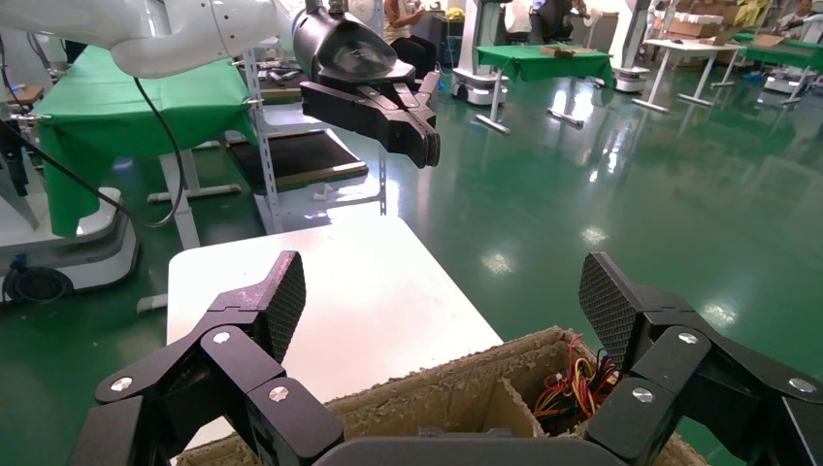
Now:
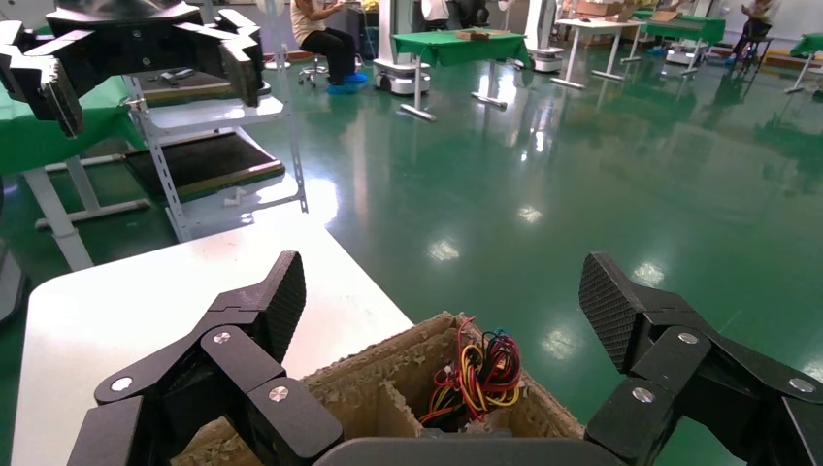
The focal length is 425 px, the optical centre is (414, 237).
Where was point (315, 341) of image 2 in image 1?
[406, 335]
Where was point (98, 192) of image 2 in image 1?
[198, 173]
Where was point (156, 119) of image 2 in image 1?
[268, 117]
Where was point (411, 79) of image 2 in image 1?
[489, 90]
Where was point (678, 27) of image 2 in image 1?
[783, 53]
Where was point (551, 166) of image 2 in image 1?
[622, 189]
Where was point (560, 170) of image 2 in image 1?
[634, 195]
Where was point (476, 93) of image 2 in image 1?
[551, 109]
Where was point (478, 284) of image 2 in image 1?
[541, 301]
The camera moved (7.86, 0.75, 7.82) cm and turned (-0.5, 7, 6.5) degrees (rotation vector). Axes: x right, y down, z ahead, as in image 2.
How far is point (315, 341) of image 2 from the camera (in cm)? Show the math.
Same point in image 1: (406, 335)
Lens distortion: small
Without the rotation = (406, 335) rotated by (0.5, -7, -6.5) degrees = (365, 335)
Disparity in x = 365 - 315 = 50 px
Pixels from centre = 365 - 414 = -49 px
Depth = (focal length * move right - pixels from centre * move ahead) / disparity = (425 * 7.86 - (-49) * 7.82) / 50 = (3340.5 - (-383.18)) / 50 = 3723.68 / 50 = 74.5 cm
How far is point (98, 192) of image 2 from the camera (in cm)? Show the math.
Same point in image 1: (198, 173)
Lens distortion: small
Without the rotation = (198, 173) rotated by (0.5, -7, -6.5) degrees = (121, 194)
Disparity in x = 121 - 98 = 23 px
Pixels from centre = 121 - 414 = -293 px
Depth = (focal length * move right - pixels from centre * move ahead) / disparity = (425 * 7.86 - (-293) * 7.82) / 23 = (3340.5 - (-2291.26)) / 23 = 5631.76 / 23 = 244.9 cm
